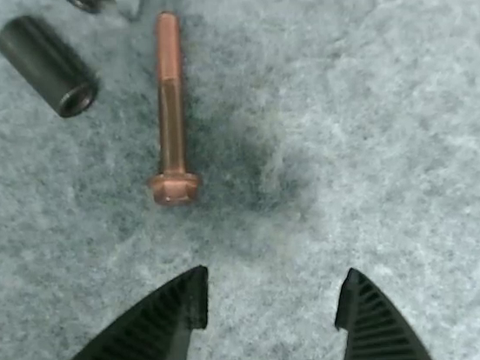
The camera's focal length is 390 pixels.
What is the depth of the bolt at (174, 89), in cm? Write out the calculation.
Real span: about 7.3 cm
Edge pixels: (174, 15), (174, 204)
Apparent span = 204 - 15 = 189 px
Distance = focal length * real span / apparent span = 390 * 7.3 / 189 = 15.1 cm
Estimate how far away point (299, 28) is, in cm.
16.1
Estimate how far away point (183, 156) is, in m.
0.15
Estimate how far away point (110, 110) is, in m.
0.15
